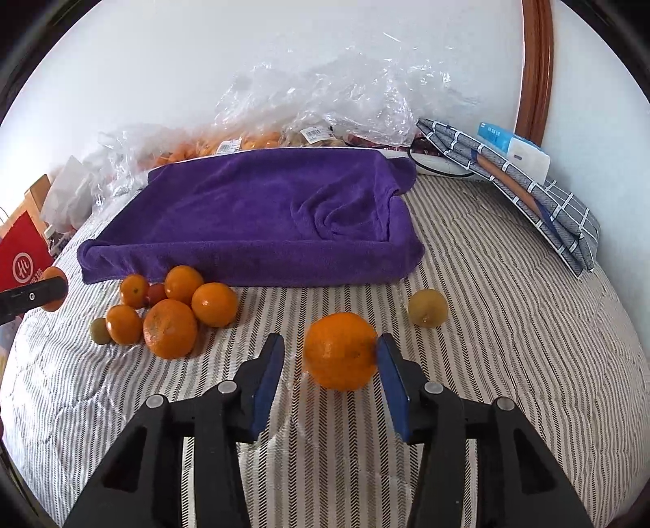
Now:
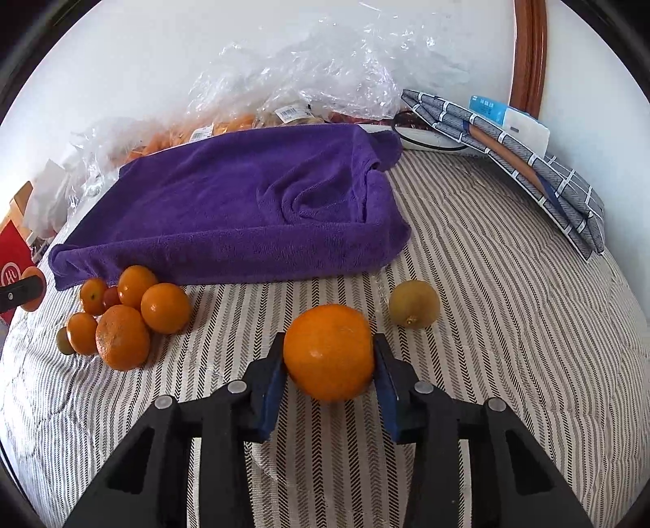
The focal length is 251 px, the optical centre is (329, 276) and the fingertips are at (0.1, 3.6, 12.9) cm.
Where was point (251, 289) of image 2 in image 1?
[291, 292]
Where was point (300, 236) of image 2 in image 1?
[334, 250]
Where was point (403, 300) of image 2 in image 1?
[418, 305]
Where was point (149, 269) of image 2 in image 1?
[195, 269]
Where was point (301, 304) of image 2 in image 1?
[336, 306]
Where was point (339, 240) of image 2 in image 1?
[367, 255]
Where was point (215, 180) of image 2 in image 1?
[249, 193]
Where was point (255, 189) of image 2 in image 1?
[288, 205]
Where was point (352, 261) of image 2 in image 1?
[378, 272]
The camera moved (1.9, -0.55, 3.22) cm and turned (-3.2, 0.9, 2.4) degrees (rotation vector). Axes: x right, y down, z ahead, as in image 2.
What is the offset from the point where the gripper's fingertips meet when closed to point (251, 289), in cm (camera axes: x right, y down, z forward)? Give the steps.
Same point in image 1: (291, 292)
Lens distortion: too large to triangulate
Depth by eye ~ 15.5 cm
Right of the camera ~ -5.0 cm
Down from the camera ~ 0.9 cm
From the fingertips = (right, down, depth) - fingertips = (-5.0, 0.9, 15.5) - (0.1, 3.6, 12.9) = (-5.1, -2.7, 2.6) cm
Between the fingers? no
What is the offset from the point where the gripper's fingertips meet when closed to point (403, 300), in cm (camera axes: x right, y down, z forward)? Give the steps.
Same point in image 1: (418, 305)
Lens distortion: too large to triangulate
Depth by eye ~ 12.2 cm
Right of the camera = (x - centre x) * depth / focal length = (403 - 329) * 12.2 / 251 = 3.6 cm
Down from the camera = (y - centre y) * depth / focal length = (300 - 276) * 12.2 / 251 = 1.2 cm
From the fingertips = (right, down, depth) - fingertips = (3.6, 1.2, 12.2) - (0.1, 3.6, 12.9) = (3.5, -2.4, -0.7) cm
Between the fingers? no
